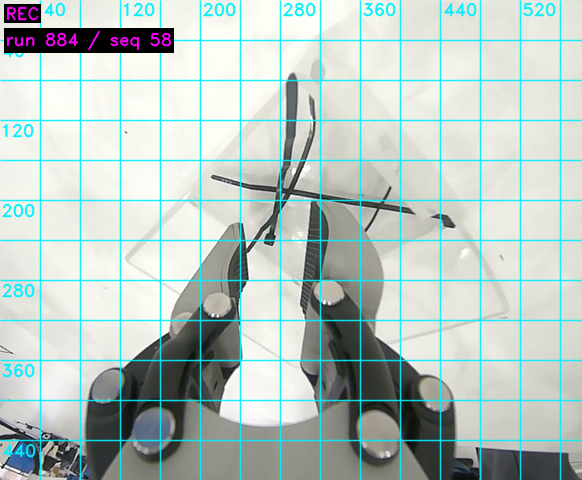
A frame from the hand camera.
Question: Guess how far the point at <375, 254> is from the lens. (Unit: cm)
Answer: 10.0

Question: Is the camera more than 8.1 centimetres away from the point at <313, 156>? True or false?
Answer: true

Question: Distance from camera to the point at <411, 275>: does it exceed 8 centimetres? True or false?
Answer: true

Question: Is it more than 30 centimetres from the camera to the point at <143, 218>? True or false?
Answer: false

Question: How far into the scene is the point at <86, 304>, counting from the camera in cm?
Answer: 24.4

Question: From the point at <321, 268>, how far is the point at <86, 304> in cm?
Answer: 24.0

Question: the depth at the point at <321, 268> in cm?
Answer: 9.9

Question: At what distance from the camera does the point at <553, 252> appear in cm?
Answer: 13.7

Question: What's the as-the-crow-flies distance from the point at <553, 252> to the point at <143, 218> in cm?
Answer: 19.7

